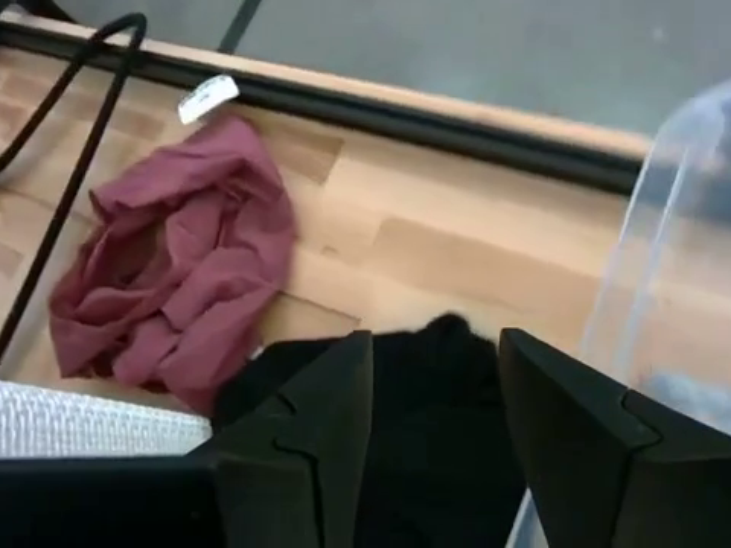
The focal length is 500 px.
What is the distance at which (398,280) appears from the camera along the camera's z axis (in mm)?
333

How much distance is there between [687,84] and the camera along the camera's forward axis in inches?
44.71

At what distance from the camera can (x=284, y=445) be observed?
61 millimetres

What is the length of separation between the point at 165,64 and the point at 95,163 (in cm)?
10.8

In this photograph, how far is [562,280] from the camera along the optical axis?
0.977 feet

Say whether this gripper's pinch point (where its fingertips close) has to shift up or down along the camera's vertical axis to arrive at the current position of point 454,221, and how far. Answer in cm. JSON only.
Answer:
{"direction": "up", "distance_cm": 5.4}

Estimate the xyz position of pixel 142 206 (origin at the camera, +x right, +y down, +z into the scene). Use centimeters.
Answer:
(-15.9, -4.9, 36.7)

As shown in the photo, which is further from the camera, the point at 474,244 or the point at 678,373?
the point at 474,244

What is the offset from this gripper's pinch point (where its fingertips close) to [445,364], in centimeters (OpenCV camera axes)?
(3.1, 3.7, 19.4)

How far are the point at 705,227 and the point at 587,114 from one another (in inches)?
41.22

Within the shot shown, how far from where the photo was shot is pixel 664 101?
1.140 metres

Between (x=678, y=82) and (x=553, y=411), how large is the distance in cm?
138.1

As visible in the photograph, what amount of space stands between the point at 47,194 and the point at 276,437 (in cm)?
49.4

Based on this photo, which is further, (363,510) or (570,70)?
(570,70)

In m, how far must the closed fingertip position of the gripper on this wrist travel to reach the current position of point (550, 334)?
0.206

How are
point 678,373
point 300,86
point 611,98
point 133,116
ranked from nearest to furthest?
point 678,373
point 300,86
point 133,116
point 611,98

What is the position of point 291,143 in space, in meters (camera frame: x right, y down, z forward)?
(-0.057, -0.102, 0.395)

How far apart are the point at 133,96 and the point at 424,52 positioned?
1.118 m

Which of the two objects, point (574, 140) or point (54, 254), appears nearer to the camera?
point (574, 140)

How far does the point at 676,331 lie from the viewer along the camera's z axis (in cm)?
26.6

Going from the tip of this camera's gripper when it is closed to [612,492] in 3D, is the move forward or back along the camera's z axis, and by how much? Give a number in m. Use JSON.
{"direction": "back", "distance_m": 0.048}

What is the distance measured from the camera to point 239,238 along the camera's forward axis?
1.192 feet

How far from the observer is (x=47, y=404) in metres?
0.217

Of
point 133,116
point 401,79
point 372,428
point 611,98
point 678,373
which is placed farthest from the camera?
point 401,79

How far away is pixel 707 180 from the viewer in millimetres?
276

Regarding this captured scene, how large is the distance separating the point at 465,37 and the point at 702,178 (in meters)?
1.259

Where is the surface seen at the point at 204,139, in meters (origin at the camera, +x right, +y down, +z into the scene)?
(-0.123, -0.104, 0.390)
